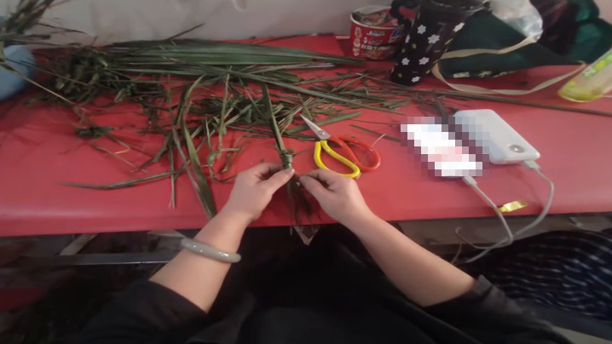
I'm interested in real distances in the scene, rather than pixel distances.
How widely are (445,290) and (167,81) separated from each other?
64.1 centimetres

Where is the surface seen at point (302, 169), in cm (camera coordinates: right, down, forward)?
(-0.8, -0.5, 43.9)

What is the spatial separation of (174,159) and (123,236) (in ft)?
2.797

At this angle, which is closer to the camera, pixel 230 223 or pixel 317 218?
pixel 230 223

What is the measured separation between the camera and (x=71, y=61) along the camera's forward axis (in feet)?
1.654

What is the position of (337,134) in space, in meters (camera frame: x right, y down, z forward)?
(0.053, -0.089, 0.484)

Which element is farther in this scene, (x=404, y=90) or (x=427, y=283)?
(x=404, y=90)

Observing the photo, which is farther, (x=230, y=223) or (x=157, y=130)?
(x=157, y=130)

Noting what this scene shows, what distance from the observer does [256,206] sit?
1.086 ft

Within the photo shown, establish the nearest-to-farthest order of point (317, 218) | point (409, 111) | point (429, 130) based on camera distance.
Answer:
point (317, 218) < point (429, 130) < point (409, 111)

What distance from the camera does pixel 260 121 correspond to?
0.488 meters

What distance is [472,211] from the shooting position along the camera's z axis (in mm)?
412

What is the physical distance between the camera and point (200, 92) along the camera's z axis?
543mm

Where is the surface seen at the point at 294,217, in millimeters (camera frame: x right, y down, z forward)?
(-18, 83, 375)

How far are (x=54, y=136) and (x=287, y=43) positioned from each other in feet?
1.957

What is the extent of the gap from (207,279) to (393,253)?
21.0 cm

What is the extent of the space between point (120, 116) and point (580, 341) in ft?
4.696

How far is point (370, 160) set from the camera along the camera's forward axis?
0.450m

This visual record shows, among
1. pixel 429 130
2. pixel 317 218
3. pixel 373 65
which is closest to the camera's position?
pixel 317 218

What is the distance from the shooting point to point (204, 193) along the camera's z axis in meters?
0.391

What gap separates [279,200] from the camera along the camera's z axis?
1.274ft

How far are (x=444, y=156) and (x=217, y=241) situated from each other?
1.354 ft

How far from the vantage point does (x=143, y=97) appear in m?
0.527
